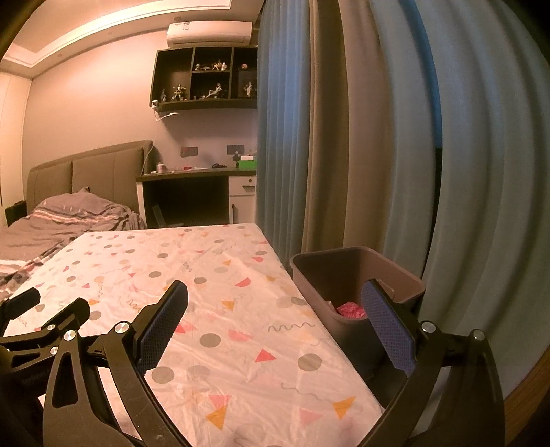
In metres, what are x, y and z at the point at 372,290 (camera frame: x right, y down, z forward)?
(0.047, 0.031, 0.090)

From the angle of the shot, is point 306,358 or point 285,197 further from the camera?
point 285,197

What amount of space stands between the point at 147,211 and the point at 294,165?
4.214 ft

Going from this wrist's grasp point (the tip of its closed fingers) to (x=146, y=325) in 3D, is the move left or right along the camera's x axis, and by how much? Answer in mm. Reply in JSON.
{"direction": "left", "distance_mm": 50}

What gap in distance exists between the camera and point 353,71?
413 mm

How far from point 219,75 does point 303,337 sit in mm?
2032

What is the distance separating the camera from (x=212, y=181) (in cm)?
164.7

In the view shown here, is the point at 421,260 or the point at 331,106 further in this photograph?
the point at 331,106

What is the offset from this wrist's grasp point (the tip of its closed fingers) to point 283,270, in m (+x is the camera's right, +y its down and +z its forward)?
(0.021, 0.068, 0.366)

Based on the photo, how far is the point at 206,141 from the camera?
6.290ft

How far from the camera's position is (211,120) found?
6.110ft

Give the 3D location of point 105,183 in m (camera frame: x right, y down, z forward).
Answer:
(-1.534, -0.386, 1.463)

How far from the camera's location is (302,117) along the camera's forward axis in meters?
0.662

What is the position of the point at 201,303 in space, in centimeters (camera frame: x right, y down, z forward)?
(-13.5, 14.5, 36.0)

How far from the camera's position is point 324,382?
0.210m

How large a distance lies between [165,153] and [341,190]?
73.41 inches

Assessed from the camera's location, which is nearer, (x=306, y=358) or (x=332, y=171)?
(x=306, y=358)

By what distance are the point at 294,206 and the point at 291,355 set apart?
0.570 meters

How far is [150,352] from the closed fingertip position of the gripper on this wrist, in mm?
85

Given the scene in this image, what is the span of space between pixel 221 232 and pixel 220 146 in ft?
4.982

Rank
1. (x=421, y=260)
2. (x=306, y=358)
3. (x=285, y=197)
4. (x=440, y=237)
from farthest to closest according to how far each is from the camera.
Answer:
(x=285, y=197)
(x=421, y=260)
(x=440, y=237)
(x=306, y=358)

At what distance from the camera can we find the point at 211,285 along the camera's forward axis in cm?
42.0

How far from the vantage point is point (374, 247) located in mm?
529

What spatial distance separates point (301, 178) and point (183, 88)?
1702mm

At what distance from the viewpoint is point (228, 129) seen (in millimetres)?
1937

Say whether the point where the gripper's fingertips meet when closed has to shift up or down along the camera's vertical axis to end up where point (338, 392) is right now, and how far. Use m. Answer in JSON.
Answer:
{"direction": "down", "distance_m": 0.168}

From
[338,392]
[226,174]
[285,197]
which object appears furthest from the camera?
[226,174]
